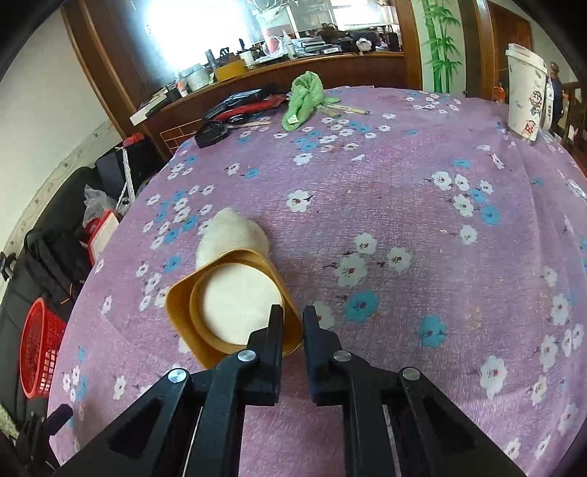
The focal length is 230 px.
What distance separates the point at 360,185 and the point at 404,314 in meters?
0.131

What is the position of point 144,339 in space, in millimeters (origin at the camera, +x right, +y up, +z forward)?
(-132, -78, 164)

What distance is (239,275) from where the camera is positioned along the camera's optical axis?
120mm

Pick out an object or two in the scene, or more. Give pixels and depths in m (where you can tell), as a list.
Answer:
- purple flowered tablecloth [404,191]: 0.187 m
- tan paper bowl [235,301]: 0.119 m
- crumpled white wad [235,235]: 0.139 m
- tall paper cup [525,95]
- green cloth [303,97]: 0.329 m

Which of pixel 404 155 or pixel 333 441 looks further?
pixel 404 155

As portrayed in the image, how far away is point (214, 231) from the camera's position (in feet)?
0.472

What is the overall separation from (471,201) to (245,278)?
214 millimetres

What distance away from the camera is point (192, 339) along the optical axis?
0.114 meters

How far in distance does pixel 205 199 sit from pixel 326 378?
252mm

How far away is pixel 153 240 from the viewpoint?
0.810ft

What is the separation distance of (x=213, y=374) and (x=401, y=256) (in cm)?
14.4

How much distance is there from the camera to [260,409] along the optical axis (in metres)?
0.114

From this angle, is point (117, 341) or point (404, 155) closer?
point (117, 341)

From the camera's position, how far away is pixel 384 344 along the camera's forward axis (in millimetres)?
120

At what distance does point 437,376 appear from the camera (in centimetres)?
9.7

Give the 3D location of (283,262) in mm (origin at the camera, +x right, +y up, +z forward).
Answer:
(-5, -7, 176)

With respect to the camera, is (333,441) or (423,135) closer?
(333,441)

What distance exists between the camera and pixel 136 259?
236 mm
